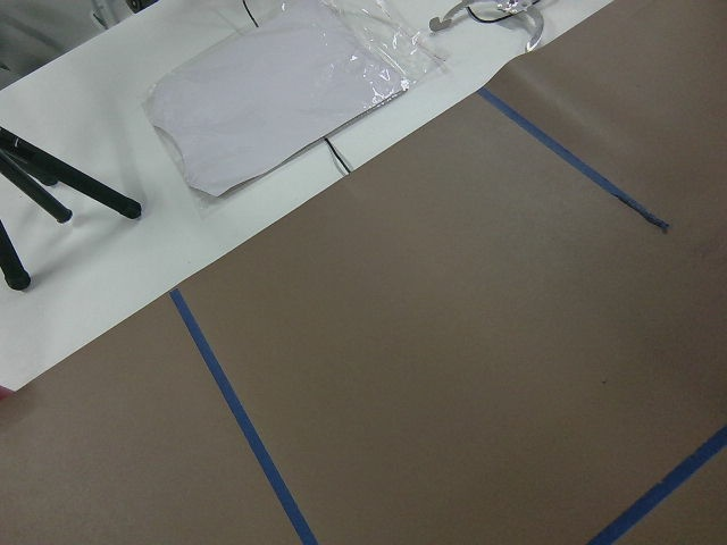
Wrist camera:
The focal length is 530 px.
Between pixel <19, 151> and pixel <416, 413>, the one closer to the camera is pixel <416, 413>.
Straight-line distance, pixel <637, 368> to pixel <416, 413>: 18.1cm.
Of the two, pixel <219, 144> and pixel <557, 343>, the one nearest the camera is pixel <557, 343>.
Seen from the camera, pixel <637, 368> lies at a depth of 42.3cm.
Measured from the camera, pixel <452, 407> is 43.5cm away.
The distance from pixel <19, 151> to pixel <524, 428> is 62.8cm.
